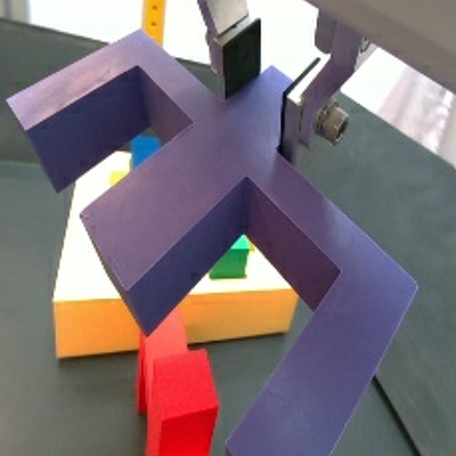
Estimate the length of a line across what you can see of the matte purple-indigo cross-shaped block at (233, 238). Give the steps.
True size ≈ 7.2 cm
Endpoints: (127, 305), (313, 189)
Apparent size = sqrt((313 - 127)^2 + (305 - 189)^2) = 219 px
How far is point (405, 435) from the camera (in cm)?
30.4
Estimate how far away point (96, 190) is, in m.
0.364
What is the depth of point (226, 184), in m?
0.116
